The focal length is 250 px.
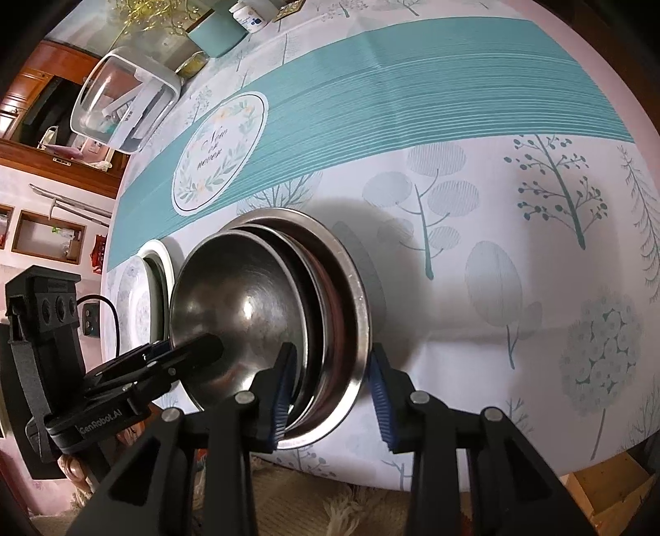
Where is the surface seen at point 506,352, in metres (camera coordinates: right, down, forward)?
(0.107, 0.042, 0.122)

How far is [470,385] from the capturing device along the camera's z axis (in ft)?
0.426

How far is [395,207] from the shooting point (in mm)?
166

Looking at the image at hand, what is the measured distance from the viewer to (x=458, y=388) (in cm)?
13.3

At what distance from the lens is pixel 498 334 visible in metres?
0.127

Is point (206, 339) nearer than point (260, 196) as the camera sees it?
Yes

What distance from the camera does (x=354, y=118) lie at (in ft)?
0.625

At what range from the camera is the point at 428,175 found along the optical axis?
15.7 cm

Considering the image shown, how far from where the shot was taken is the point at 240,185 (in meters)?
0.242

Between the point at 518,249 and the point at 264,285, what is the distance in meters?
0.159

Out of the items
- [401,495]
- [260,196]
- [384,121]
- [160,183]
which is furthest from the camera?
[160,183]

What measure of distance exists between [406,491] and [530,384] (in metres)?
0.118

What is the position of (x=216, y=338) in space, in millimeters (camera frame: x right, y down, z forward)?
(-73, 34, 147)

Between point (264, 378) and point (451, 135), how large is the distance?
19.9 centimetres

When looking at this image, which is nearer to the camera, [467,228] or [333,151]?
[467,228]

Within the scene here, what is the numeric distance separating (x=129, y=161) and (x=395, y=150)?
0.845m

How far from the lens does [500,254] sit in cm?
13.1

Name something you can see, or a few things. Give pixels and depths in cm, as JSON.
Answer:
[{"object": "top steel bowl", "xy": [243, 305], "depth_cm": 15.4}, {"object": "large steel plate", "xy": [354, 313], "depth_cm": 11.6}]
